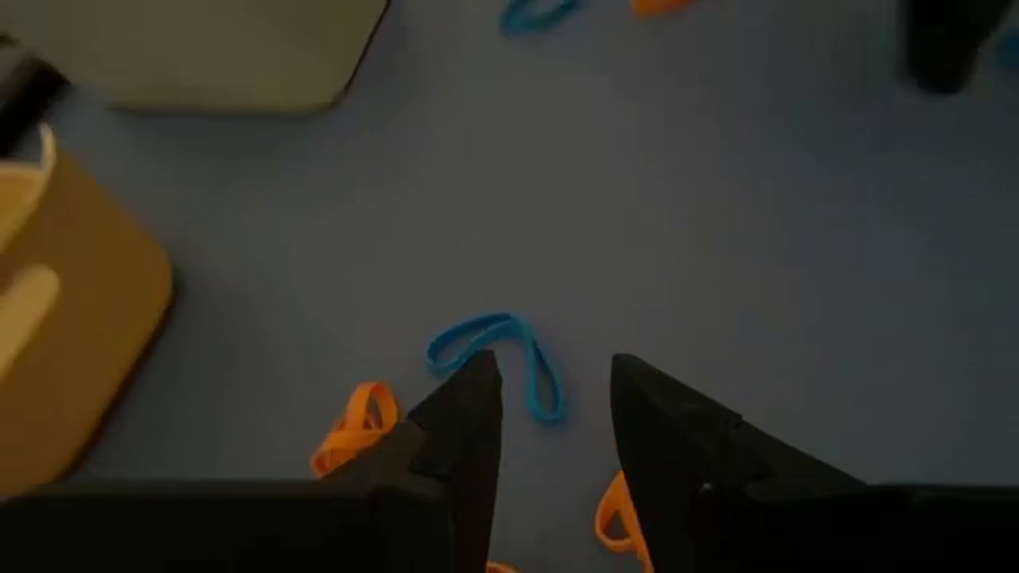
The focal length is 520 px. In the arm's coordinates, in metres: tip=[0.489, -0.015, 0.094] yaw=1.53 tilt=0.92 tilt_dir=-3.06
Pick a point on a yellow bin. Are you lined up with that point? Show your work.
Yellow bin: pixel (86, 292)
Spot straight below the gripper: (578, 468)
Error right in the image ~ -0.178 m
Error up in the image ~ 0.059 m
Image right, in the arm's axes = (cos(yaw), sin(yaw)) = (cos(1.53), sin(1.53)) = (0.041, 0.999)
Image up, in the arm's axes = (-sin(yaw), cos(yaw)) = (-0.999, 0.041)
Move = error right * image right + error up * image up = -0.178 * (0.041, 0.999) + 0.059 * (-0.999, 0.041) = (-0.066, -0.175) m
Target = tip + move = (0.489, -0.015) + (-0.066, -0.175) = (0.423, -0.190) m
Length of the move = sqrt((-0.066)**2 + (-0.175)**2) = 0.187 m
Lined up (within 0.02 m)? 0.187 >= 0.02, so no
